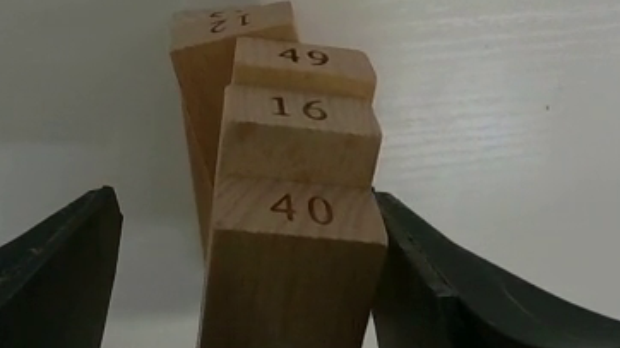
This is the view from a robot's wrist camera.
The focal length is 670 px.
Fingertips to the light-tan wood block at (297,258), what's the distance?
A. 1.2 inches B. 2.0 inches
B
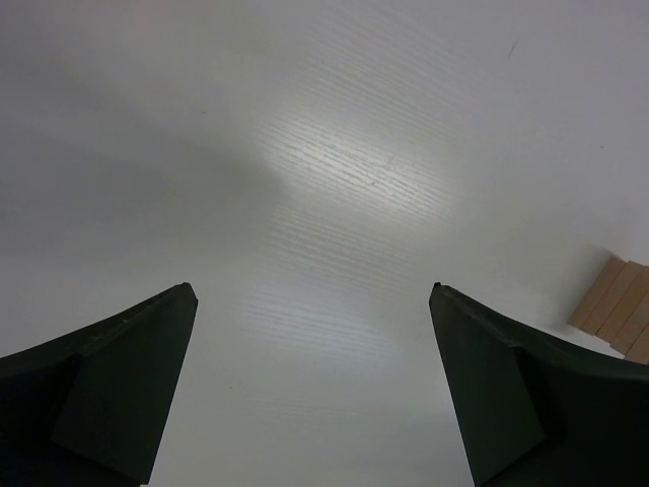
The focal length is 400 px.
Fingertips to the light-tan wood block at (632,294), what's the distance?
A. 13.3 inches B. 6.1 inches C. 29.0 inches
A
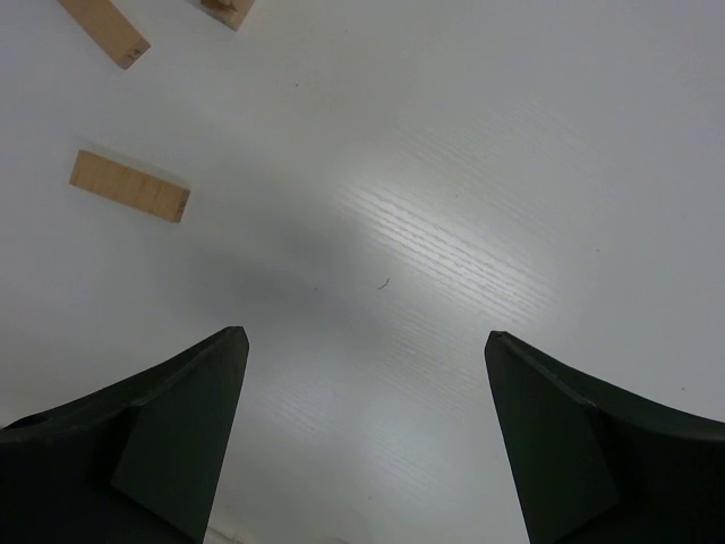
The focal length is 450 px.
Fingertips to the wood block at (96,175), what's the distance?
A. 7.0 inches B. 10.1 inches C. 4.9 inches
B
